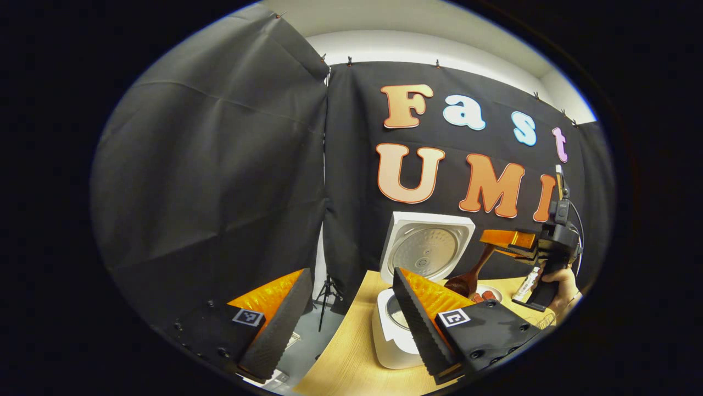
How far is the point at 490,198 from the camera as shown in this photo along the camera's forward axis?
2.206 ft

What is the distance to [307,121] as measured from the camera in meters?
0.729

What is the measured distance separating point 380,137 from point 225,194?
0.749 meters

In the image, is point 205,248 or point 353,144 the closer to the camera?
point 205,248

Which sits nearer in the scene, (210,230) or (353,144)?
(210,230)

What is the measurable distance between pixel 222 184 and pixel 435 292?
19.69 inches

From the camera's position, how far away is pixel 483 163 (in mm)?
665

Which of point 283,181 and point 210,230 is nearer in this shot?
point 210,230

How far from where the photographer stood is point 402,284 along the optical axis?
0.387ft

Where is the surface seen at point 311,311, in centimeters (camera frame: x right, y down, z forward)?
(-32.8, 101.4, 110.9)

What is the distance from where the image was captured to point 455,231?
1.271 ft

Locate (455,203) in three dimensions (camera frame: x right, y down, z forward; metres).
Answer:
(0.498, 0.023, 0.747)

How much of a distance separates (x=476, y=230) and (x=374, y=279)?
57.8 cm

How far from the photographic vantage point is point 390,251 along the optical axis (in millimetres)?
413

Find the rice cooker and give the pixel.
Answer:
(392,338)

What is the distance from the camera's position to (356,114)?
873mm

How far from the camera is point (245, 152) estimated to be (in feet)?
1.426

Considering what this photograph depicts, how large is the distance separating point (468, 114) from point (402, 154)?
459mm
